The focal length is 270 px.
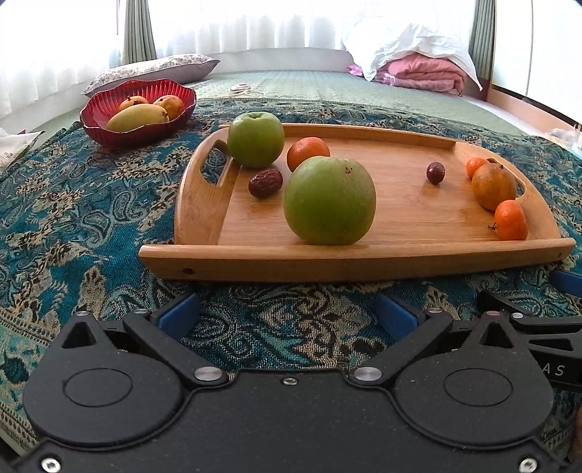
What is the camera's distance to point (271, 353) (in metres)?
0.125

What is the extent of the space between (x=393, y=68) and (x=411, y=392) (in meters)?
1.432

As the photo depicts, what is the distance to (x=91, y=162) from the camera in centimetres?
33.0

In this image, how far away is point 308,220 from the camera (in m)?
0.152

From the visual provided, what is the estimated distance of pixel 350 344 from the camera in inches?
5.08

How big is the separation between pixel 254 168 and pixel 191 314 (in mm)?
179

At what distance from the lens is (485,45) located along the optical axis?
1.096m

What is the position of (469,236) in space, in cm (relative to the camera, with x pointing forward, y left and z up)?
(19.3, -15.1, -0.6)

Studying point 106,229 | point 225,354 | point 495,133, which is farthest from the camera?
point 495,133

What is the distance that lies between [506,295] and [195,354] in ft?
0.677

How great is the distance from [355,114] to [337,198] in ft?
1.362

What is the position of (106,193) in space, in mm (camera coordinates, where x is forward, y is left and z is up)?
(257, 210, 42)

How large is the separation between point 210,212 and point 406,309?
14.9 cm

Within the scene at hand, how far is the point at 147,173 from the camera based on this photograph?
282 mm

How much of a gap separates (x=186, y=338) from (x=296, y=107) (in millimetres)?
507

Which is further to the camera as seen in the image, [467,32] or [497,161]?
[467,32]

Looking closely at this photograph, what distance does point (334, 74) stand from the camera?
1342 mm

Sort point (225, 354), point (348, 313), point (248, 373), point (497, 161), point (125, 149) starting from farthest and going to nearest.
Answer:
1. point (125, 149)
2. point (497, 161)
3. point (348, 313)
4. point (225, 354)
5. point (248, 373)

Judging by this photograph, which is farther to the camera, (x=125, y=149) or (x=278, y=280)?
(x=125, y=149)

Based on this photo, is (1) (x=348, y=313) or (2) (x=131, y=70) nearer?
(1) (x=348, y=313)

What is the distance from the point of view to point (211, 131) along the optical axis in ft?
1.290

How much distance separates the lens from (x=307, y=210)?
0.150m

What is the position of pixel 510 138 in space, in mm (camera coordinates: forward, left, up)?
(553, -632, 262)
